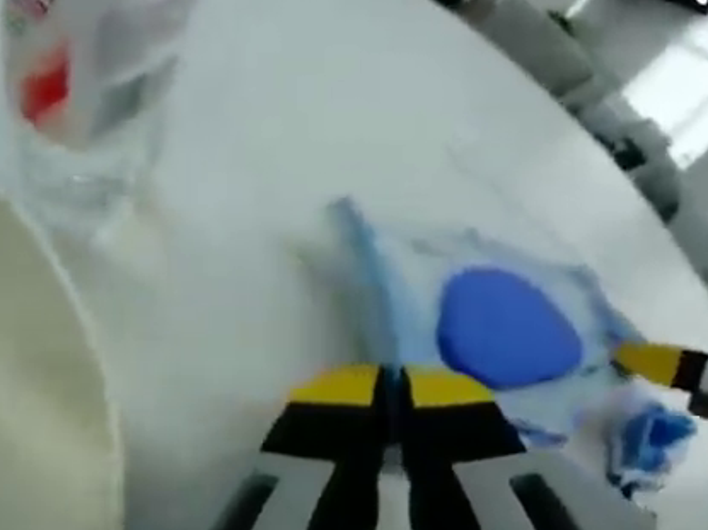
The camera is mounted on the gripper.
nearer of the wipes pack at (483,329) and the surface at (538,292)	wipes pack at (483,329)
measured depth of the surface at (323,179) (mm)	202
depth to the surface at (161,176) (mm)	150
nearer the camera, the surface at (649,193) or the surface at (642,414)	surface at (642,414)
